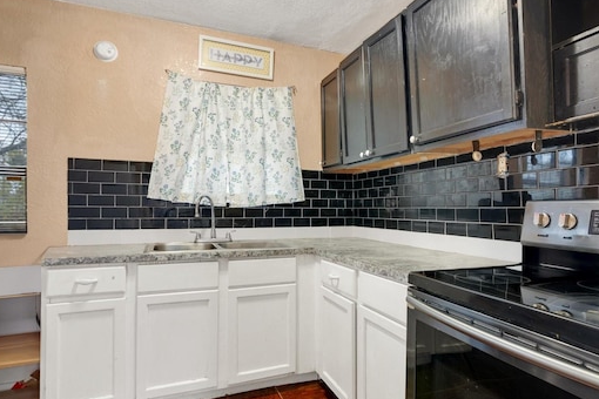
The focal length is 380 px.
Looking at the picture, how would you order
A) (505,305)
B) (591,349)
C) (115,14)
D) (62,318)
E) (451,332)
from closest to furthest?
(591,349) < (505,305) < (451,332) < (62,318) < (115,14)

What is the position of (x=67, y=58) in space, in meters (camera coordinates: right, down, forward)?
(-1.37, -0.84, 2.35)

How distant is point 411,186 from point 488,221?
0.63 m

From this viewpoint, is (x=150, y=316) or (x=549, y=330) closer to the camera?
(x=549, y=330)

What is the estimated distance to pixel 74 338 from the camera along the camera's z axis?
1823 mm

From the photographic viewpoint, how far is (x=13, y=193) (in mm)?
2229

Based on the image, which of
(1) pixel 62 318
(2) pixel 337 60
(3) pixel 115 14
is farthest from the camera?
(2) pixel 337 60

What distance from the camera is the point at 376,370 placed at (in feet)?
5.07

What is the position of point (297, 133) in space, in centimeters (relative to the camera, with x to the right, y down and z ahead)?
(-1, -50, 285)

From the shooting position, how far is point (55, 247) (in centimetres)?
226

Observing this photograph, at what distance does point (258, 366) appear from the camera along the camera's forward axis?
211 cm

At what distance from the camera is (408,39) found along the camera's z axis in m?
1.78

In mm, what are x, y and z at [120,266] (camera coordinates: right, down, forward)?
(-872, 333, 1894)

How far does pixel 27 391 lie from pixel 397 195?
241 cm

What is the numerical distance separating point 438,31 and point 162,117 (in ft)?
5.72

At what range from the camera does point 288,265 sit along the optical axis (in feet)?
7.10

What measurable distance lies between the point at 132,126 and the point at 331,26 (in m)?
1.46

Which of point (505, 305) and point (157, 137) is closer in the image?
point (505, 305)

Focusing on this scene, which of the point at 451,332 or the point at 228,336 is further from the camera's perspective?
the point at 228,336

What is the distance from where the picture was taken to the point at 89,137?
2387 mm

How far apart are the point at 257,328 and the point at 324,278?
1.53 ft

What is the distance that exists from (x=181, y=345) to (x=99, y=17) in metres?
2.03

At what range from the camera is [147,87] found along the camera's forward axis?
2.50m
